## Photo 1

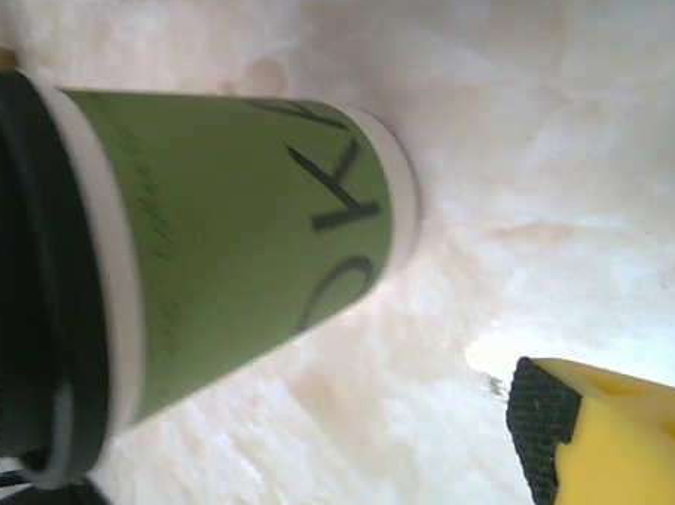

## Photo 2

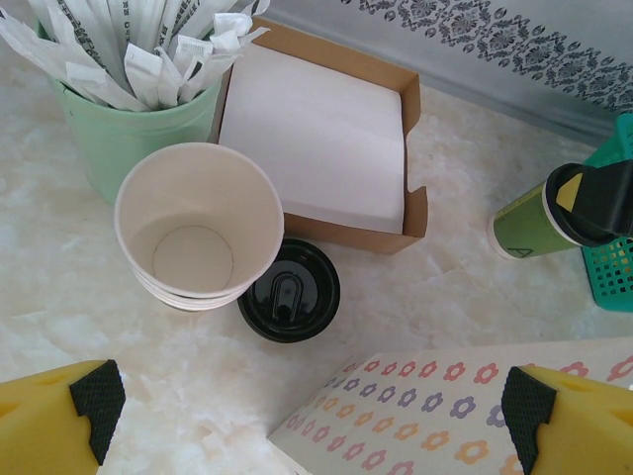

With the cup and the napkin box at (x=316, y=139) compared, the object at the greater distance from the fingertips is the cup.
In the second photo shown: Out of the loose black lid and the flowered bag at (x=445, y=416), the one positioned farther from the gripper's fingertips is the loose black lid.
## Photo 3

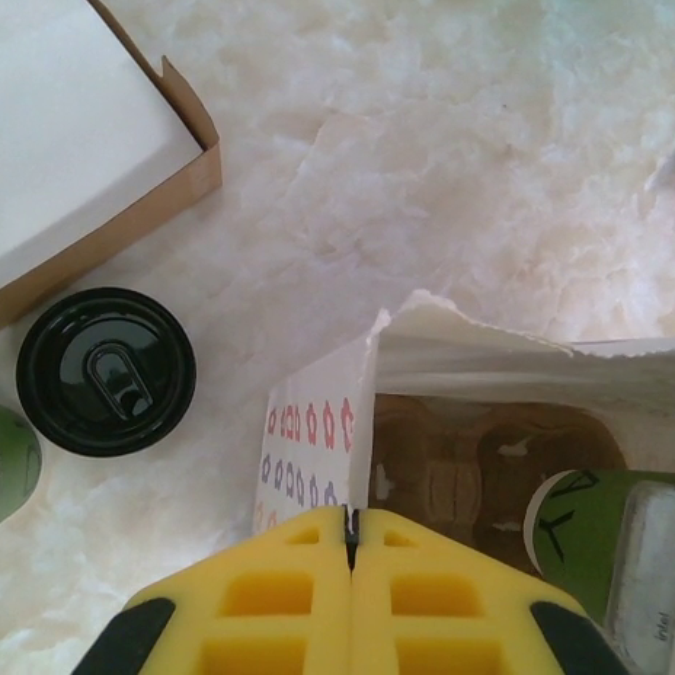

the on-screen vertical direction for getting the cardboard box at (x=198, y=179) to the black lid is down
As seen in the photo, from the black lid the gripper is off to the right.
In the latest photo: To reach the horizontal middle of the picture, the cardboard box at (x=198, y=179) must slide right.
